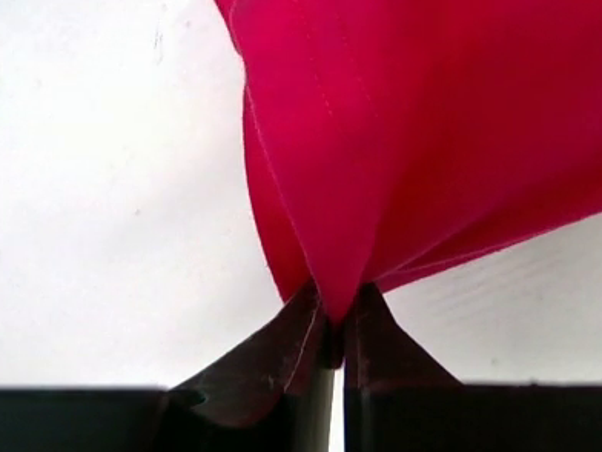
Prompt: closer one? the spot at (28, 300) / the spot at (358, 206)
Response: spot at (358, 206)

Prompt: closer one? the spot at (295, 345) / the spot at (283, 68)
Response: spot at (295, 345)

Prompt: closer one? the spot at (275, 117) / the spot at (94, 275)
Response: spot at (275, 117)

Prompt: What's the camera's distance to the spot at (154, 51)? Give it in centimeters. Number only.
Response: 18.2

